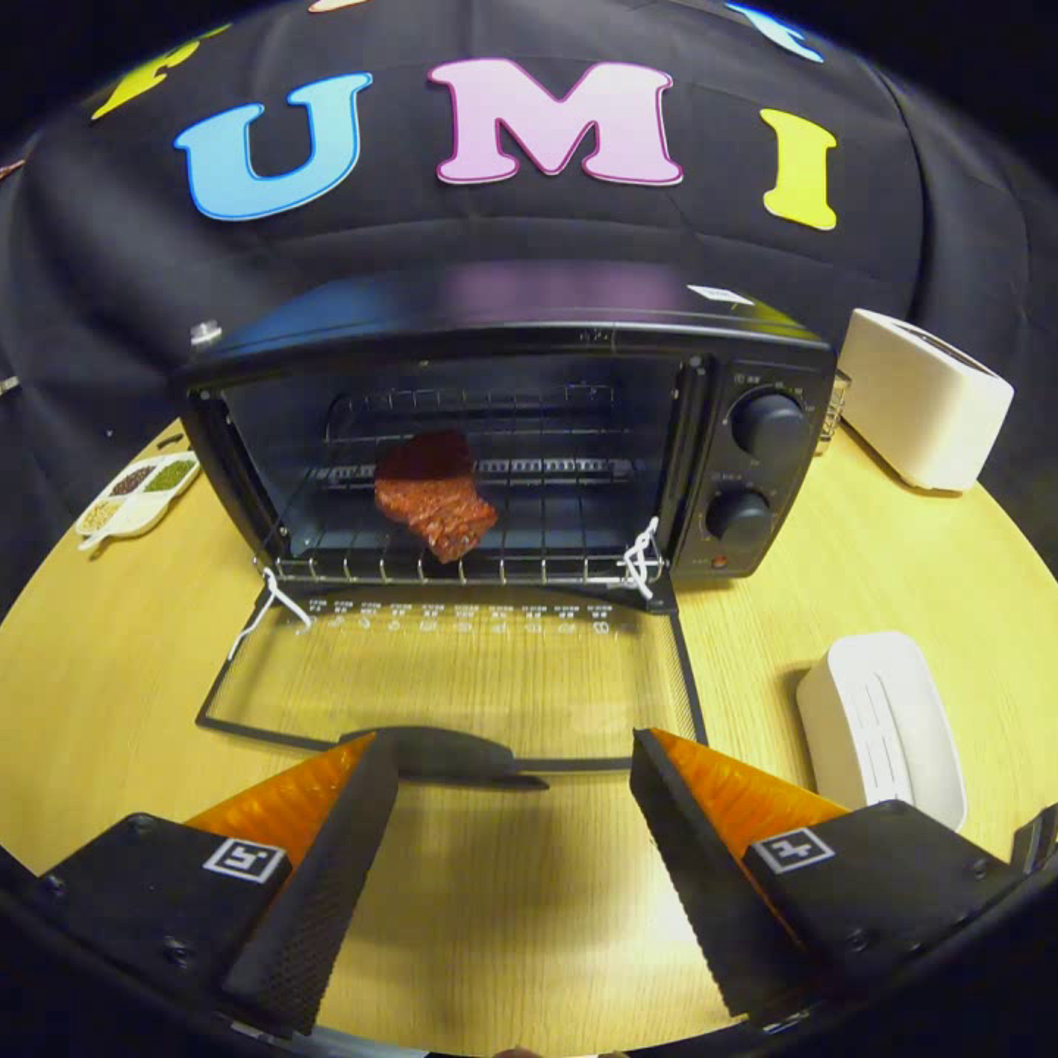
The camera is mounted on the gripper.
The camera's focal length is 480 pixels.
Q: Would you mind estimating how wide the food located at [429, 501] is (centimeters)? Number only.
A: 5.1
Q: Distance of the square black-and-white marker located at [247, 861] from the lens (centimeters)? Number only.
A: 6.0
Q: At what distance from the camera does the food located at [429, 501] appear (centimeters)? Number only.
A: 25.3
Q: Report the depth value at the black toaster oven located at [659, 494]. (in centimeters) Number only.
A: 24.7
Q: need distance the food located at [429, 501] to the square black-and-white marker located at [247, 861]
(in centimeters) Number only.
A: 21.6
